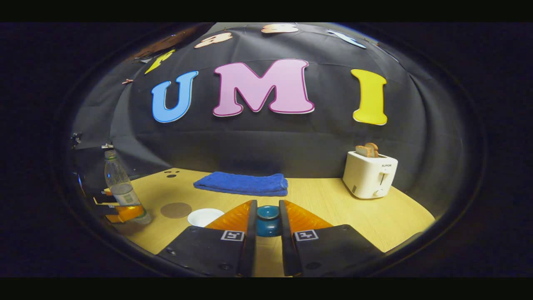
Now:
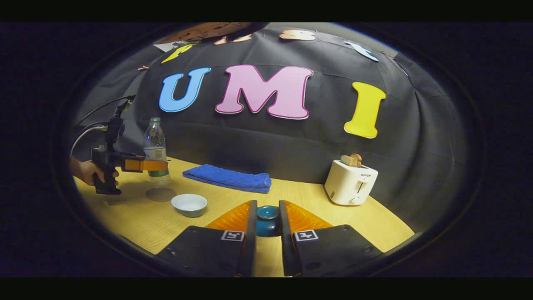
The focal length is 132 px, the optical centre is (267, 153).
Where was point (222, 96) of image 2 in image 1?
[218, 98]
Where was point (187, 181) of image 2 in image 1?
[199, 192]
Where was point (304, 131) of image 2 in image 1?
[312, 125]
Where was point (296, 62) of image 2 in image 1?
[286, 54]
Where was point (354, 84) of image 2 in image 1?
[352, 71]
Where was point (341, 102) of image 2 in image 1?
[344, 91]
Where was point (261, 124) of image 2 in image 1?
[265, 123]
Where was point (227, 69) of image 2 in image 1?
[216, 70]
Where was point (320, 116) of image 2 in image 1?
[326, 107]
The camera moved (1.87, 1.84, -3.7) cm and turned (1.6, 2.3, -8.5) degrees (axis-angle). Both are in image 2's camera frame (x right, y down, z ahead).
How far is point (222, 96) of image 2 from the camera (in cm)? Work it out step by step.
In image 1: (218, 98)
Lens distortion: too large to triangulate
Estimated depth ≈ 52.3 cm
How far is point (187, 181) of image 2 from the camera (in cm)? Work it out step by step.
In image 1: (199, 192)
Lens distortion: too large to triangulate
Estimated depth ≈ 43.3 cm
